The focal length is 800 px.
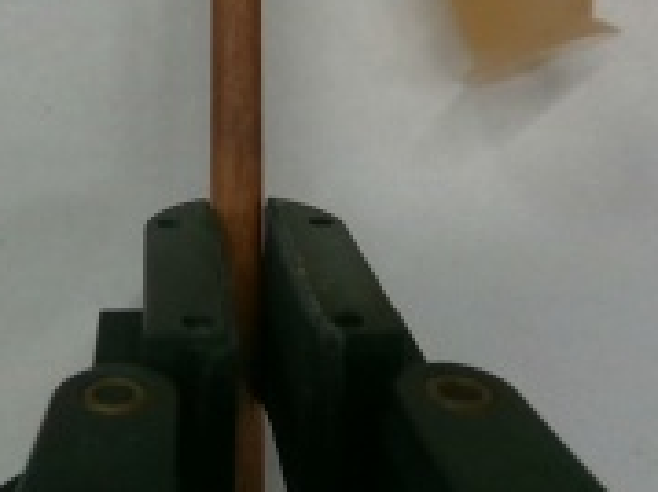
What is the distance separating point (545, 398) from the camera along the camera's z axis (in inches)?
5.17

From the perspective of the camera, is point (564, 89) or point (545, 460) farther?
point (564, 89)

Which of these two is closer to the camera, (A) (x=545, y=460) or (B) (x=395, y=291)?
(A) (x=545, y=460)

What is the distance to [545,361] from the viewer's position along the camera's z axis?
0.430 feet

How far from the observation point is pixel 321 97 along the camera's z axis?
0.409ft

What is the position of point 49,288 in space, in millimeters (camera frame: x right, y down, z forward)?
(-43, 7, 117)

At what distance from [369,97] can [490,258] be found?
0.031 metres

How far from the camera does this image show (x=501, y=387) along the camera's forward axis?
0.075 m

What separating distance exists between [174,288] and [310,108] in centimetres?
5.2

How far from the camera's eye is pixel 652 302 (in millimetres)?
134

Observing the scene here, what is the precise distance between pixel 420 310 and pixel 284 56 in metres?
0.044

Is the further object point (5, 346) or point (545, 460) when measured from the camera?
point (5, 346)

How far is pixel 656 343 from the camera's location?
0.441ft

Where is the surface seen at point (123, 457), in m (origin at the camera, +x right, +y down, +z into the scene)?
(-0.016, 0.017, 0.061)

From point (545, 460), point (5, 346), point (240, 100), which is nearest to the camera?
point (545, 460)

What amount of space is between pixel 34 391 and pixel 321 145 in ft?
0.190

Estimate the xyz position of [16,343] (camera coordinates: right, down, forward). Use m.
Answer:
(-0.048, 0.015, 0.116)

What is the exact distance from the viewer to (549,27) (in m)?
0.118

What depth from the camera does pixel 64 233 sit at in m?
0.117

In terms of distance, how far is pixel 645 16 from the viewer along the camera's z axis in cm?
13.4

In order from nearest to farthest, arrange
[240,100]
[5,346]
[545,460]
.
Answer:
[545,460]
[240,100]
[5,346]

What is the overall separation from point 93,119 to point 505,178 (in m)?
0.064
